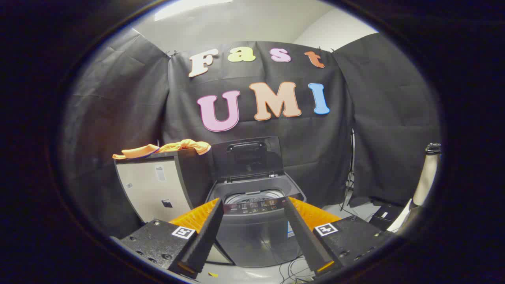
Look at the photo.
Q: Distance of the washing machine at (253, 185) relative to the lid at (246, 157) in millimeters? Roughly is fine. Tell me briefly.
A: Just about 173 millimeters.
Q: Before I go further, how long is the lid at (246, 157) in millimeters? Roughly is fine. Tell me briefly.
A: About 347 millimeters, I think.
